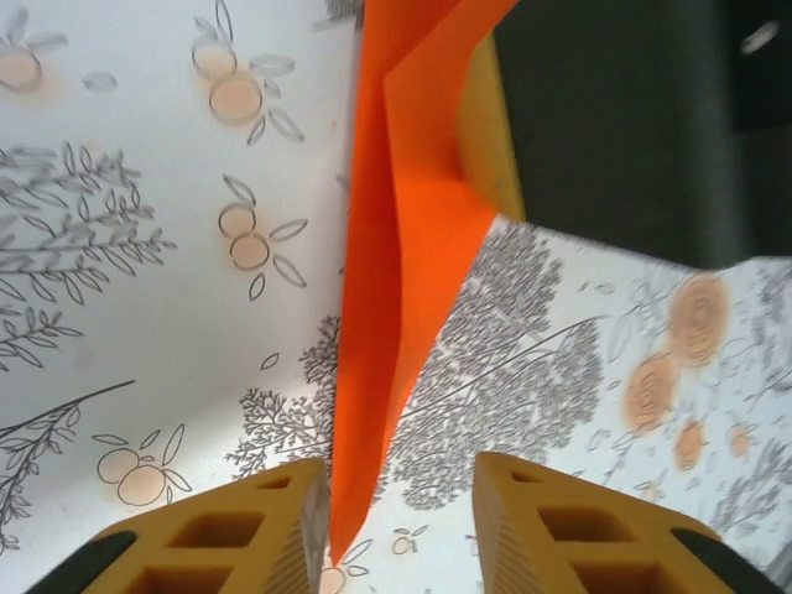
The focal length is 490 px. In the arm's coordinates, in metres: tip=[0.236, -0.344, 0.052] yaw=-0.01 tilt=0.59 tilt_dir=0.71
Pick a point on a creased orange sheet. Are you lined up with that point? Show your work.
Creased orange sheet: at (418, 225)
Spot straight below the gripper: (328, 417)
Error right in the picture ≈ 0.020 m
Error up in the picture ≈ 0.051 m
Picture right, in the arm's axes = (cos(yaw), sin(yaw)) = (cos(-0.01), sin(-0.01)) = (1.000, -0.010)
Picture up, in the arm's axes = (-sin(yaw), cos(yaw)) = (0.010, 1.000)
Move = error right * picture right + error up * picture up = 0.020 * (1.000, -0.010) + 0.051 * (0.010, 1.000) = (0.021, 0.051) m
New position = tip + move = (0.236, -0.344) + (0.021, 0.051) = (0.257, -0.293) m
Length of the move = sqrt(0.021^2 + 0.051^2) = 0.055 m
Lined up (within 0.02 m)? 0.055 >= 0.02, so no
